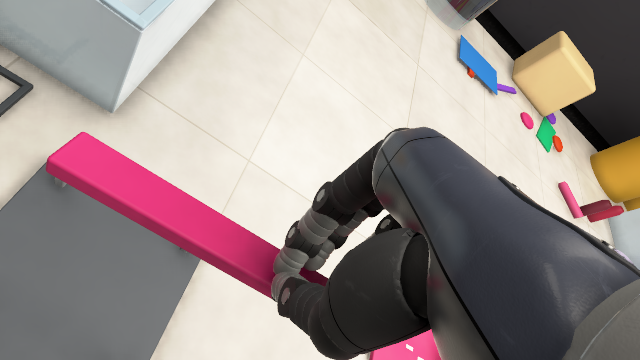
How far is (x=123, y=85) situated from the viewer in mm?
441

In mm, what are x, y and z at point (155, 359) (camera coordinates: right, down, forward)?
(-180, 196, 412)

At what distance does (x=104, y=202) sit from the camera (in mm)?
174

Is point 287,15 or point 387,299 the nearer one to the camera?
point 387,299

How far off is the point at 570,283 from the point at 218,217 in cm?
16.0

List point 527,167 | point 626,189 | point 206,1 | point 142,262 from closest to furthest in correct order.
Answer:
point 142,262
point 206,1
point 527,167
point 626,189

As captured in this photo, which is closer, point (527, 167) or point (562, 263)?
point (562, 263)

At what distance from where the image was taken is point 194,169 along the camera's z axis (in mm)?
527

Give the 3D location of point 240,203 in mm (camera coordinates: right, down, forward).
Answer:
(-116, 34, 549)

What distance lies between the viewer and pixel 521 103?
4.714 ft

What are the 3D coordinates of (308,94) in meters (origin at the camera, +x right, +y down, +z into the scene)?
(-0.022, -0.166, 0.730)

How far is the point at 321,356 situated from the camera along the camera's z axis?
20.92 inches

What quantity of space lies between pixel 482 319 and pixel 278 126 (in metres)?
0.60

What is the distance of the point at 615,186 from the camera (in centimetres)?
159.5

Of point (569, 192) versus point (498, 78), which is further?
point (498, 78)

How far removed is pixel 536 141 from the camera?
1374 millimetres

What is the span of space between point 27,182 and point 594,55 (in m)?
2.08

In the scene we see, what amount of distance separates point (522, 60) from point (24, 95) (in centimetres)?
161.2

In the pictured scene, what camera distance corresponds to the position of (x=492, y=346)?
0.227 ft

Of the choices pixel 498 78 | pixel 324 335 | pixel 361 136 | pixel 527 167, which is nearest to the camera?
pixel 324 335

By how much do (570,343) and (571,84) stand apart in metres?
1.64

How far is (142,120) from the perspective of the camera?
1.671 feet

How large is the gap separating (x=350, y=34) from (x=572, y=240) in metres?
0.90
